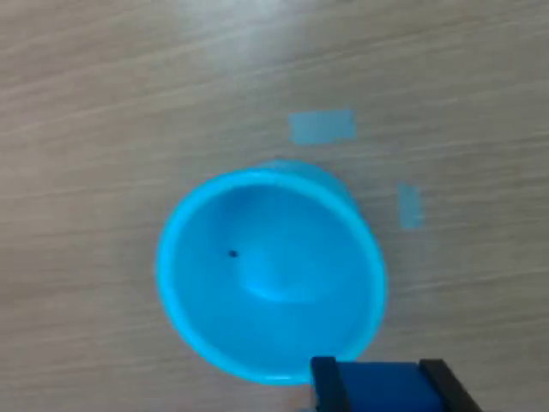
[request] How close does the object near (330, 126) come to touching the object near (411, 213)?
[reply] About 3.4 centimeters
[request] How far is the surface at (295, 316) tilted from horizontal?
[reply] About 84 degrees
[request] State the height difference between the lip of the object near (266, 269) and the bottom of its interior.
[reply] About 7.2 centimeters
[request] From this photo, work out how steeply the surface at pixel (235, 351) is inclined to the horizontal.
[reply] About 87 degrees
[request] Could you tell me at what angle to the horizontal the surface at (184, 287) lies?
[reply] About 87 degrees
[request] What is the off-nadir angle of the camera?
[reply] About 18 degrees
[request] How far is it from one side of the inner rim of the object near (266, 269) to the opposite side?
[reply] About 9.2 centimeters
